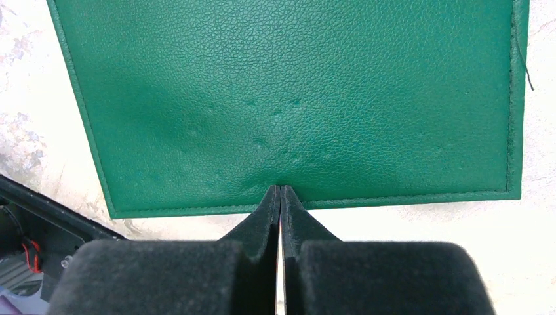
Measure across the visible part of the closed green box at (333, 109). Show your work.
Actual size ≈ 22.2 cm
Edges: (80, 109), (523, 109)
Apparent size = 523 - 80 = 443 px
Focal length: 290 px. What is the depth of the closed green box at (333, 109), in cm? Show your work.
Depth = focal length × actual size / apparent size = 290 × 22.2 / 443 = 14.5 cm
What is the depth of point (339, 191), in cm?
14.4
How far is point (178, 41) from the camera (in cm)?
14.0
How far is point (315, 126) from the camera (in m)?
0.138
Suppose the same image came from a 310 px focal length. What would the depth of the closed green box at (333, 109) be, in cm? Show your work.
Depth = focal length × actual size / apparent size = 310 × 22.2 / 443 = 15.5 cm
